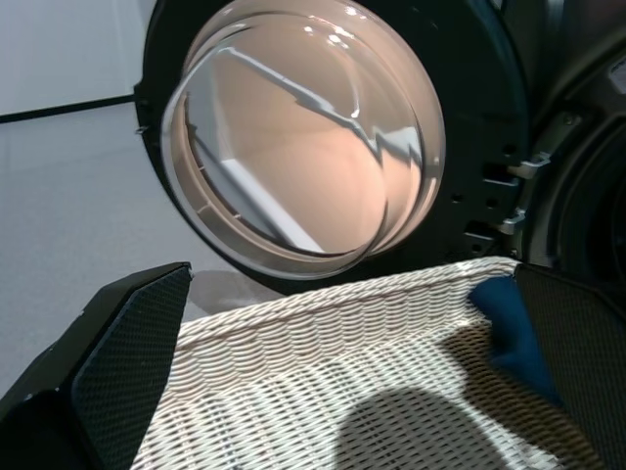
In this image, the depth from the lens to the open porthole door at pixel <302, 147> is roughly 14.3 inches.
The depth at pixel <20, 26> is 53.4 inches.
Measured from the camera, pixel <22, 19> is 53.0 inches away.
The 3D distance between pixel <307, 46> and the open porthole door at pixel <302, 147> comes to 3.4 inches.
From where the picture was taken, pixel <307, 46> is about 12.4 inches away.
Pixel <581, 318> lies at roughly 3.3 inches from the camera.
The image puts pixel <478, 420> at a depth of 12.3 inches.
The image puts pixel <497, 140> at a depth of 13.0 inches.
